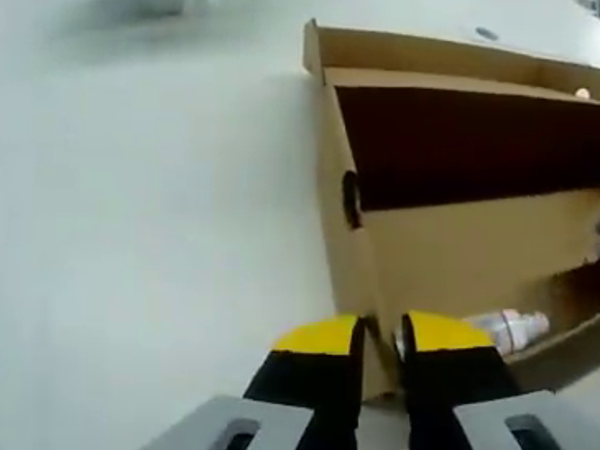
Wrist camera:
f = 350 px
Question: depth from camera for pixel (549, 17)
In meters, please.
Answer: Approximately 0.547 m.

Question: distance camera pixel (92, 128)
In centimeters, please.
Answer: Approximately 27.9 cm.

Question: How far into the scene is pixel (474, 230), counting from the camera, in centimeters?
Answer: Approximately 23.0 cm.

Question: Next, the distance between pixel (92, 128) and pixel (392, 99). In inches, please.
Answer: Approximately 10.6 in.

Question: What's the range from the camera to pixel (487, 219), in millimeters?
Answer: Approximately 236 mm.

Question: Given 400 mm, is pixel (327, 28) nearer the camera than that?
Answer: Yes.

